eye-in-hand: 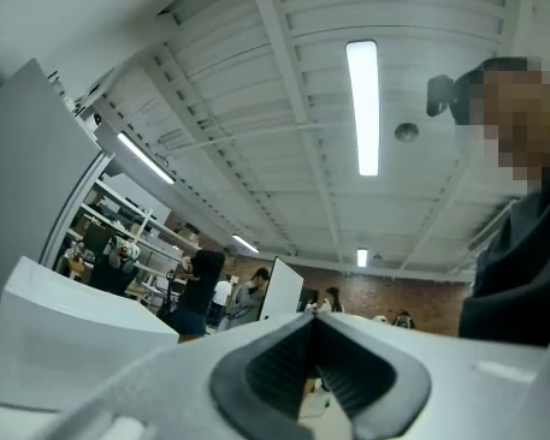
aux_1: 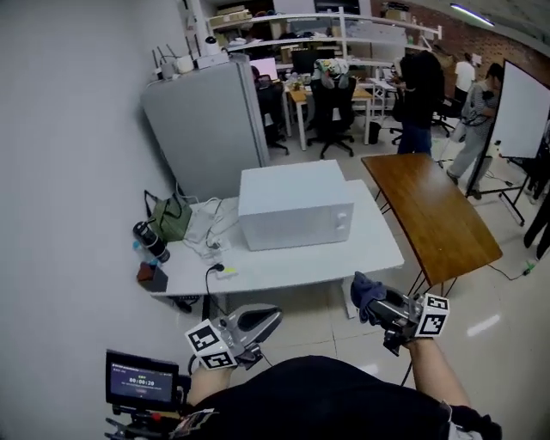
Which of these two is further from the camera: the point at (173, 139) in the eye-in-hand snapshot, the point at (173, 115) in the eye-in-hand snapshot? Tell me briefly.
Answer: The point at (173, 139) in the eye-in-hand snapshot.
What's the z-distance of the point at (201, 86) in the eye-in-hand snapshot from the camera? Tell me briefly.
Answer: Maybe 1.63 m.
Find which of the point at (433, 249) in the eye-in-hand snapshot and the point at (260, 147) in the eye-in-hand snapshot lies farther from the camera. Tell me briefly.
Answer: Looks like the point at (433, 249) in the eye-in-hand snapshot.
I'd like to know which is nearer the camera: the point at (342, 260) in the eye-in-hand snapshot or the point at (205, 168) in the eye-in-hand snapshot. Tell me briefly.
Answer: The point at (205, 168) in the eye-in-hand snapshot is in front.
